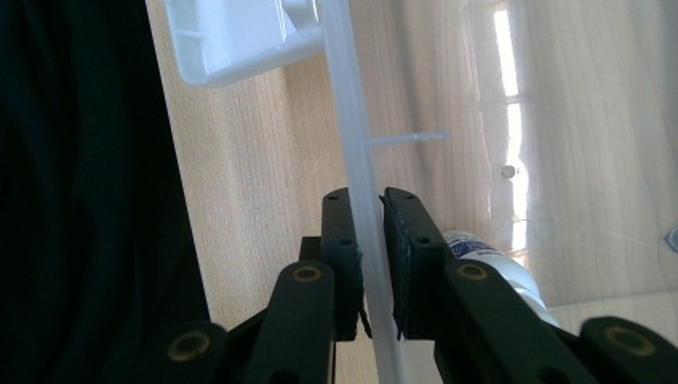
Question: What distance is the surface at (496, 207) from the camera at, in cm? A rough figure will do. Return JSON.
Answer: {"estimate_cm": 17}

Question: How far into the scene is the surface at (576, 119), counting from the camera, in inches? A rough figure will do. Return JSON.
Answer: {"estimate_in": 6}

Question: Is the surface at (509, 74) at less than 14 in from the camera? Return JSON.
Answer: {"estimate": true}

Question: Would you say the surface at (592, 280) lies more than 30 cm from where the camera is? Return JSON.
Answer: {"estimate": false}

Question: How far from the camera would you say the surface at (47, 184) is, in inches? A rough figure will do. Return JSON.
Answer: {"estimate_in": 6}

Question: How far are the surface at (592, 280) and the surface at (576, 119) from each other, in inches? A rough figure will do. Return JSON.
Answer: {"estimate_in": 3}

